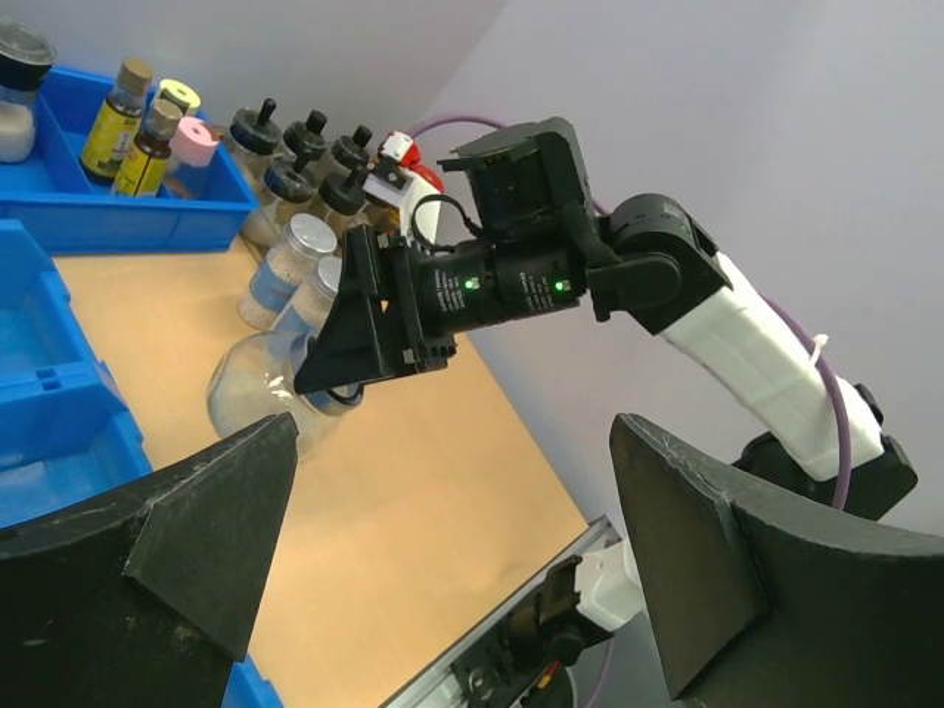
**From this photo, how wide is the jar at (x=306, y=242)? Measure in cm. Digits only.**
5.0

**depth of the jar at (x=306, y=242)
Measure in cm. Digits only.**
60.5

